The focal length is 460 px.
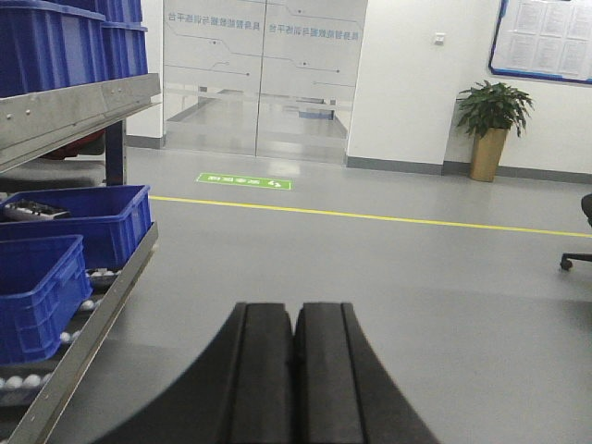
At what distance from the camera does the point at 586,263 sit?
265.0cm

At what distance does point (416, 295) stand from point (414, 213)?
124.6 centimetres

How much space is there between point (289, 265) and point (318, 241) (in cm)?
38.0

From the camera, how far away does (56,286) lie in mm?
1017

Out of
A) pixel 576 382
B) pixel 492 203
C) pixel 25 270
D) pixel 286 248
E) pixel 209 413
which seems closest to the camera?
pixel 209 413

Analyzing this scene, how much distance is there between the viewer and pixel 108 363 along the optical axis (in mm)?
1463

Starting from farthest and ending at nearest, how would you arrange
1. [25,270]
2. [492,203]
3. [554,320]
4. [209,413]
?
[492,203] → [554,320] → [25,270] → [209,413]

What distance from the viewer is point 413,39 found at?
13.592 ft

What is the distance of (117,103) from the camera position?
1123 millimetres

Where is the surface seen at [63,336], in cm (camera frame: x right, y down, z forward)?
(-50.5, 30.4, 102.7)

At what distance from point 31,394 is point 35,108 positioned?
0.528 metres

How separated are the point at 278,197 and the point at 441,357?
1869 millimetres

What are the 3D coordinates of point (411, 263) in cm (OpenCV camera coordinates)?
(66.7, 33.0, 244.1)

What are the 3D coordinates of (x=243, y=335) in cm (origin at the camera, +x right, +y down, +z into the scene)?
(-1.0, 3.0, 10.3)

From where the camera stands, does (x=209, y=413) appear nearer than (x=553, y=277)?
Yes

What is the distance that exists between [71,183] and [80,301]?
33.39 inches

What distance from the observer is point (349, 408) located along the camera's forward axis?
81mm

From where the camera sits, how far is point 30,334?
0.935 metres

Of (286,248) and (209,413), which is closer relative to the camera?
(209,413)

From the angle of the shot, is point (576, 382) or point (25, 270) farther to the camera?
point (576, 382)

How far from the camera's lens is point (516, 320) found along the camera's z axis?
1.970m

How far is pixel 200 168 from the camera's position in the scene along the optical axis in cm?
387.7

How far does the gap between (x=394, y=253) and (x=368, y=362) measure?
2517 millimetres
